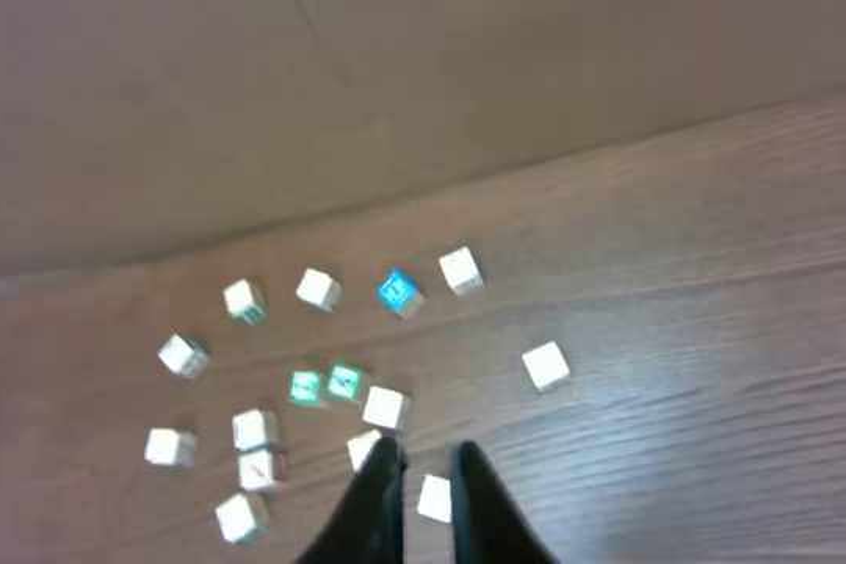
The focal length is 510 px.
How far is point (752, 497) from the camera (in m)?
0.375
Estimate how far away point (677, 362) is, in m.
0.426
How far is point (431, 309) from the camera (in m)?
0.514
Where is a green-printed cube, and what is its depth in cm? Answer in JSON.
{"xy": [345, 375], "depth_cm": 48.1}
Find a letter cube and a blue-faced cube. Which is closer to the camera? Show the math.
Letter cube: at (182, 353), depth ~ 55.1 cm
Blue-faced cube: at (401, 296), depth ~ 49.6 cm
Compare the depths: 49.6 < 55.1
Answer: blue-faced cube
